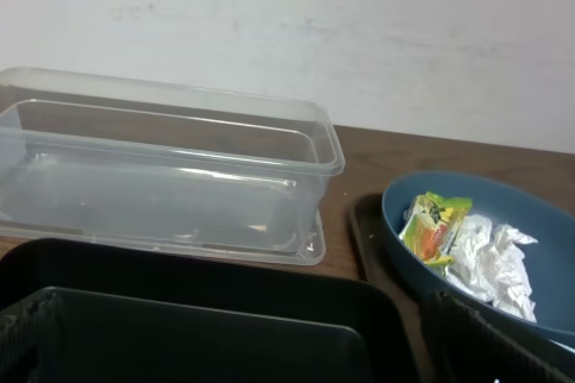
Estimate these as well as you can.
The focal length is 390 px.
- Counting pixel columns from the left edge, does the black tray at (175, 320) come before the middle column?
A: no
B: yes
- B: yes
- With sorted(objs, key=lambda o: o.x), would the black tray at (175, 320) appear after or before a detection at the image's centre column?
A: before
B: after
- A: before
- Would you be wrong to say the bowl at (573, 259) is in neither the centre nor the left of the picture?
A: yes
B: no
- B: no
